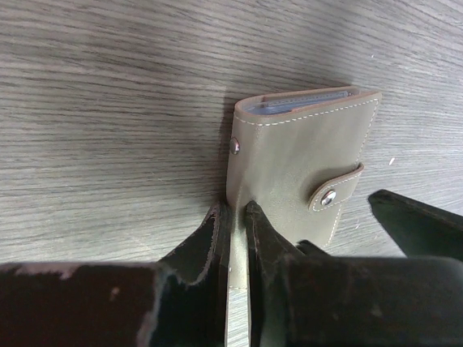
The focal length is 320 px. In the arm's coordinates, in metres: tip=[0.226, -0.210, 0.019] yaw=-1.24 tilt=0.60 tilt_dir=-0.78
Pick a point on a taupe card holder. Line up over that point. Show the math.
Taupe card holder: pixel (297, 142)
Going straight down, the gripper lands at: (227, 198)
Gap right in the picture ≈ 0.024 m
Gap up in the picture ≈ 0.034 m
Picture right, in the arm's axes = (cos(yaw), sin(yaw)) = (cos(-1.24), sin(-1.24)) = (0.325, -0.946)
Picture up, in the arm's axes = (-sin(yaw), cos(yaw)) = (0.946, 0.325)
Move = gap right * picture right + gap up * picture up = 0.024 * (0.325, -0.946) + 0.034 * (0.946, 0.325) = (0.040, -0.012) m
Goal = tip + move = (0.226, -0.210) + (0.040, -0.012) = (0.266, -0.222) m
Length of the move = sqrt(0.040^2 + (-0.012)^2) = 0.042 m
Lined up already (within 0.02 m)? 0.042 >= 0.02, so no
